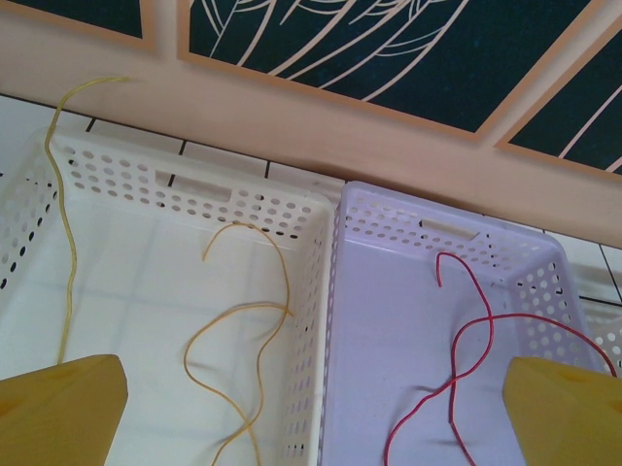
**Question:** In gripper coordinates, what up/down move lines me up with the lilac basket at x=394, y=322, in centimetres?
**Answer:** 18.5 down

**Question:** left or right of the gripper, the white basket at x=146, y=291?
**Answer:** left

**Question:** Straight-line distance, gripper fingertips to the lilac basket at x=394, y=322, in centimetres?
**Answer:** 31.9

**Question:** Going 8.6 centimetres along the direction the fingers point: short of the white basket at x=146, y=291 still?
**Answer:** Yes.

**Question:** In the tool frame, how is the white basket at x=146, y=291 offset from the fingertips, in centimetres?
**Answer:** 14.8 to the left, 12.5 down, 21.4 forward

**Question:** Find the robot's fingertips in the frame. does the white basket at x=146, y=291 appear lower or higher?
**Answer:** Higher.

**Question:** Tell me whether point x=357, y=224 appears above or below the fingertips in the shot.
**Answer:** Above.

